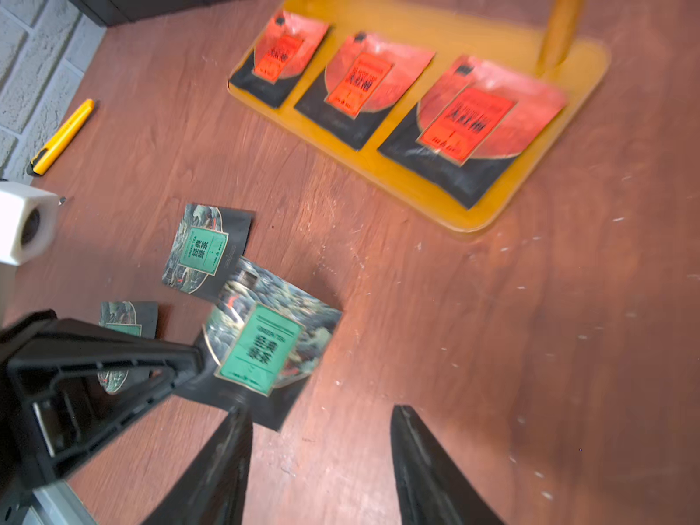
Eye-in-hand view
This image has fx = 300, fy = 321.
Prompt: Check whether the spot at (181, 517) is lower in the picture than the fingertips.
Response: yes

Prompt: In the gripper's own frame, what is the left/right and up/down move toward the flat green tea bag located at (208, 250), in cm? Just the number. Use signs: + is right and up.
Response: (-10.6, -2.7)

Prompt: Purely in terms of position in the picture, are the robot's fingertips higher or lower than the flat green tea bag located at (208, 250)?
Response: lower

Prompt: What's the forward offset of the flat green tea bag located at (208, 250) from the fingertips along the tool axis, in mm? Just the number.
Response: 181

